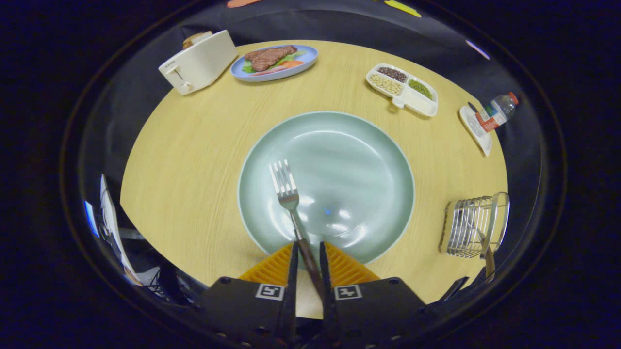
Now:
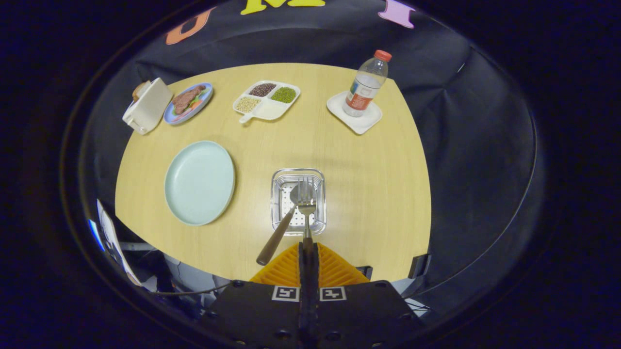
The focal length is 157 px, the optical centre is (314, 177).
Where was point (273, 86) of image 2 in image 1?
[403, 75]
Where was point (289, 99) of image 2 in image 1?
[430, 97]
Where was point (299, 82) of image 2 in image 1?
[421, 80]
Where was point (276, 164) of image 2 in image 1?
[441, 176]
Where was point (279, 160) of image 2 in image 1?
[443, 171]
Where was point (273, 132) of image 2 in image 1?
[429, 132]
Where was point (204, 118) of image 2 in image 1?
[311, 82]
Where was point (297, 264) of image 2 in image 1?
on the gripper
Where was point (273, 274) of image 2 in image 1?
on the gripper
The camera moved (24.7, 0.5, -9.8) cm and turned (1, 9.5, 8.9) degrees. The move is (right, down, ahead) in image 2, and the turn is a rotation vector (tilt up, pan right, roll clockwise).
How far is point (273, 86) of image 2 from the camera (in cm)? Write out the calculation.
Match in image 1: (403, 75)
Lens distortion: too large to triangulate
Estimated depth ≈ 37.3 cm
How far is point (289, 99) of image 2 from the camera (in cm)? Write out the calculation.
Match in image 1: (430, 97)
Lens distortion: too large to triangulate
Estimated depth ≈ 36.0 cm
